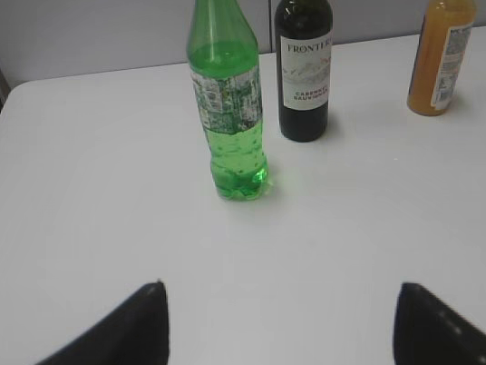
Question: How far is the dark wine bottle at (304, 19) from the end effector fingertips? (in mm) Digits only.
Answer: 379

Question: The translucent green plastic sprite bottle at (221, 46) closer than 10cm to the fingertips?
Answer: No.

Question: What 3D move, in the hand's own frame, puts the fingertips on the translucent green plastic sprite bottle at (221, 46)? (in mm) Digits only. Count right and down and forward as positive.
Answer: [-45, -60, 283]

